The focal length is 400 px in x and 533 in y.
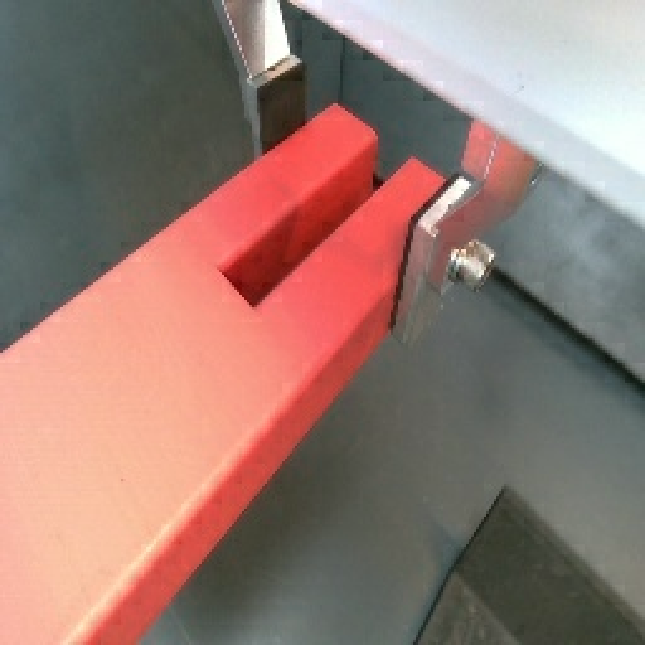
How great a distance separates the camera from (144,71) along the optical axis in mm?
243

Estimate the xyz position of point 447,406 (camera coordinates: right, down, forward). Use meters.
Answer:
(0.079, 0.037, 0.237)

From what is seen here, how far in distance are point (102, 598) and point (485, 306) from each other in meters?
0.256

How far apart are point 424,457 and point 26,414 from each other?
187 millimetres

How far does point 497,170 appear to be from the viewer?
0.101 meters

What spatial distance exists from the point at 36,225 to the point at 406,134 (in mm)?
252

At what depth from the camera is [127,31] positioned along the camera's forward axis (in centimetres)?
23.7

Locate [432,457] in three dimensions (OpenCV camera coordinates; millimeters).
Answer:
(66, 56, 222)

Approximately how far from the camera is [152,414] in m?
0.100

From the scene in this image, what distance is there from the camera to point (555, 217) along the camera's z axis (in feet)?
0.847

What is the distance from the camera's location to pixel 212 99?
0.268m

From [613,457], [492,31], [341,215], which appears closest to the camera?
[492,31]

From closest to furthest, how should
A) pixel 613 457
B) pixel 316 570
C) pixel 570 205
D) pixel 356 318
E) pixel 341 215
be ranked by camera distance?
pixel 356 318 → pixel 341 215 → pixel 316 570 → pixel 613 457 → pixel 570 205

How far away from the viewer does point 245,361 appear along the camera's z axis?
10.9 centimetres

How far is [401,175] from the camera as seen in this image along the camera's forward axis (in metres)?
0.150

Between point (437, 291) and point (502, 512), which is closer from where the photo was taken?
point (437, 291)

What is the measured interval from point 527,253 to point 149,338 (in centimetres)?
24.9

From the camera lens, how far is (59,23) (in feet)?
0.715

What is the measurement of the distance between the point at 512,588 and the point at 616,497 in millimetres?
87

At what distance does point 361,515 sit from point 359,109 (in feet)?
0.782

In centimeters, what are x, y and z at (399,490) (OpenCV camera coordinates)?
(4.6, 6.7, 21.3)

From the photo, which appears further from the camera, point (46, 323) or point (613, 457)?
point (613, 457)
